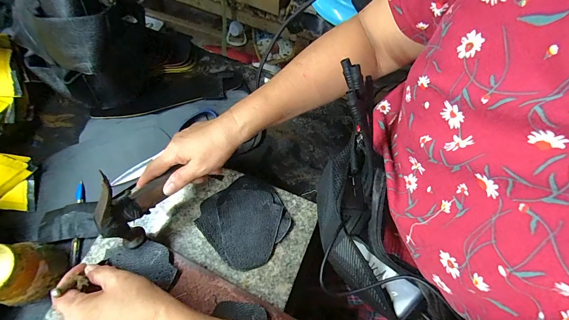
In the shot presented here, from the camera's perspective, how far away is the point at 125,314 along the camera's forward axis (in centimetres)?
27.7

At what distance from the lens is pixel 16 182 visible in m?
0.415

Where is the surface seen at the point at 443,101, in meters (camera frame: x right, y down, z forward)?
(0.128, -0.047, 0.231)

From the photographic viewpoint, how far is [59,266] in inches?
14.50

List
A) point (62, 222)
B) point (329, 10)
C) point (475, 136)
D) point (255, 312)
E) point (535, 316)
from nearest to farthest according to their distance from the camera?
point (535, 316), point (475, 136), point (255, 312), point (62, 222), point (329, 10)

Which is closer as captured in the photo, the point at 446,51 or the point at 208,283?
the point at 446,51

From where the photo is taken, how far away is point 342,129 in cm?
48.9

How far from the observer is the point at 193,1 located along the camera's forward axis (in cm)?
110.7

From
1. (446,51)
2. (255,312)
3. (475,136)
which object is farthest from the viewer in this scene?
(255,312)

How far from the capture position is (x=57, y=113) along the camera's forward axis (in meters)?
0.501

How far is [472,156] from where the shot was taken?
0.201m

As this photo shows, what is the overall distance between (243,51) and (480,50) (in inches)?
47.47

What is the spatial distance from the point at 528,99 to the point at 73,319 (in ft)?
1.301

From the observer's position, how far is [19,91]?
456 millimetres

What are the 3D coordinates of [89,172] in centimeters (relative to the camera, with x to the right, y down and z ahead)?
(-29.8, 2.0, 44.0)

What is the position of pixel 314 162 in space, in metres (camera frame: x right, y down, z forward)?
(0.049, 0.004, 0.469)

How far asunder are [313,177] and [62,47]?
39.7cm

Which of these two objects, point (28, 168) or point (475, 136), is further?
point (28, 168)

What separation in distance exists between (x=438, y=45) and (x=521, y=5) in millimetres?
64

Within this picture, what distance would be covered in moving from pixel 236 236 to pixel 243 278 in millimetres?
55

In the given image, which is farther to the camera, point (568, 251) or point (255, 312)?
point (255, 312)

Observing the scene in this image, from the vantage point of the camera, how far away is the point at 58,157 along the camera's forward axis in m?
0.437

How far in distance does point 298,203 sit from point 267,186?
0.173 ft
